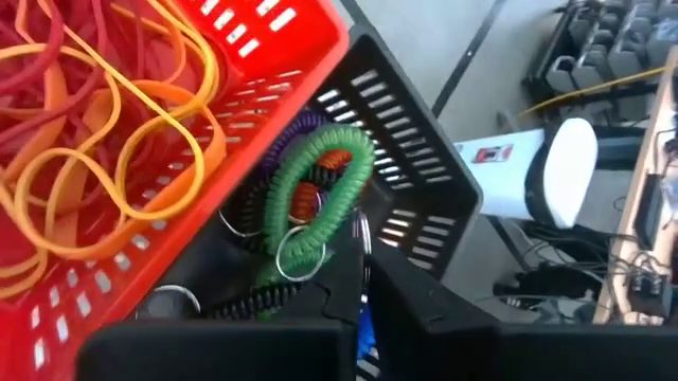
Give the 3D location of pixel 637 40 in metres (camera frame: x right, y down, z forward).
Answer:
(1.651, -0.834, 1.858)

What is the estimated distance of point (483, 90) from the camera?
198.1 centimetres

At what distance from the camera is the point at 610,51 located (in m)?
1.887

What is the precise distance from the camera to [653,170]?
1368 millimetres

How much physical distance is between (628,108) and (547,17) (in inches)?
36.74

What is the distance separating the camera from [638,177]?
1.299 meters

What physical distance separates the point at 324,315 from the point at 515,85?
100.03 inches

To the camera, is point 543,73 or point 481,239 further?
point 543,73

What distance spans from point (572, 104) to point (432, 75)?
1.073 metres

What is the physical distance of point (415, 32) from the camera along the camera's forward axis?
163.4 cm

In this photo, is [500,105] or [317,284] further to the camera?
[500,105]

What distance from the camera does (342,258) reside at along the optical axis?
87mm

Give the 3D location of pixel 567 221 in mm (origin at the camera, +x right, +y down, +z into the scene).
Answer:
(862, 108, 1265)

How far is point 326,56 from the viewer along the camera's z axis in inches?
4.71

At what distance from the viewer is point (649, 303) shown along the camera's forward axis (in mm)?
1152

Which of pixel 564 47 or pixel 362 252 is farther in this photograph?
pixel 564 47

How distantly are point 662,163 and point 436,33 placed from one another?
114.4 centimetres
